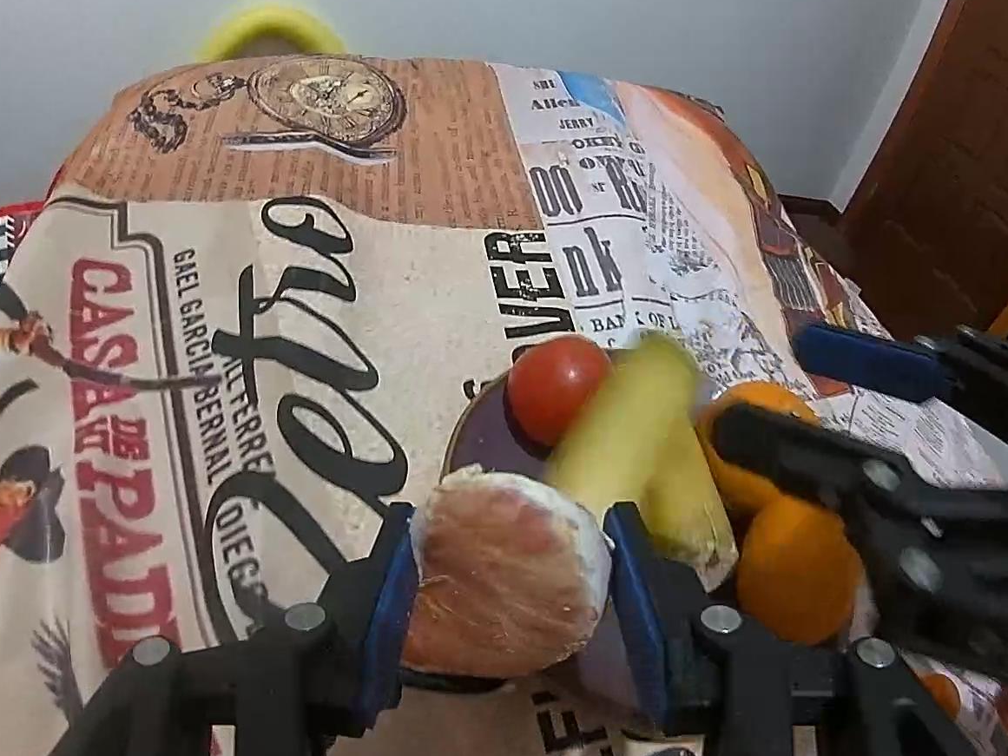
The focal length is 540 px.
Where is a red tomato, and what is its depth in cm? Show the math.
Pixel: (550, 383)
Edge pixels: (519, 425), (584, 338)
Apparent size = √((584 − 519)² + (425 − 338)²) = 109 px
Physical size ≈ 4.5 cm
Distance from the camera = focal length × physical size ÷ apparent size = 540 × 4.5 ÷ 109 = 22.3 cm
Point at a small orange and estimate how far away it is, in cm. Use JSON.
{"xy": [797, 567], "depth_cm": 15.8}
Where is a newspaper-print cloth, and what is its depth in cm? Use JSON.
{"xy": [343, 242], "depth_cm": 28.2}
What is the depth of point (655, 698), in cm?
6.9
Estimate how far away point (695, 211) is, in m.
0.38
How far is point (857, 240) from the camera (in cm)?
182.0
